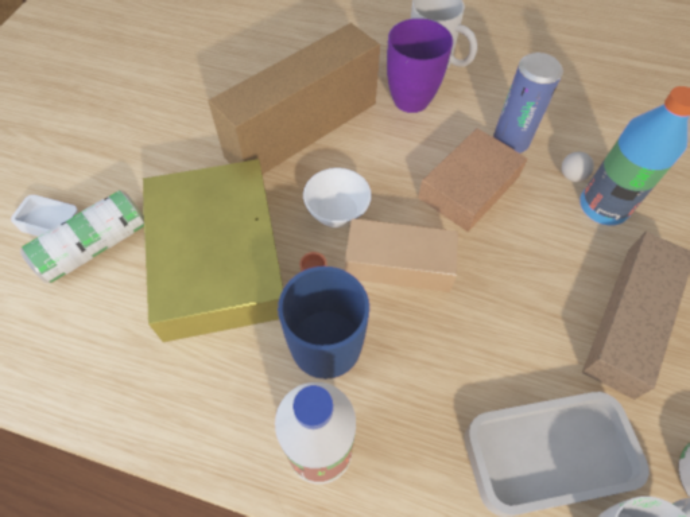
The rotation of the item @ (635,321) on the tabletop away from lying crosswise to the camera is 59°.
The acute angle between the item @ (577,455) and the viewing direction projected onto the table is 79°.
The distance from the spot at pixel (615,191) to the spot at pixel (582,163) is 7.0cm.
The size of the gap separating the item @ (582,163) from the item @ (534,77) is 5.1cm.
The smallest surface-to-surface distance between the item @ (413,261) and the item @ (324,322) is 4.3cm.
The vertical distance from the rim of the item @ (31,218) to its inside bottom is 1.6cm.
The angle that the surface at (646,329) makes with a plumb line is 90°.
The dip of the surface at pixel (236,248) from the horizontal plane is 0°.
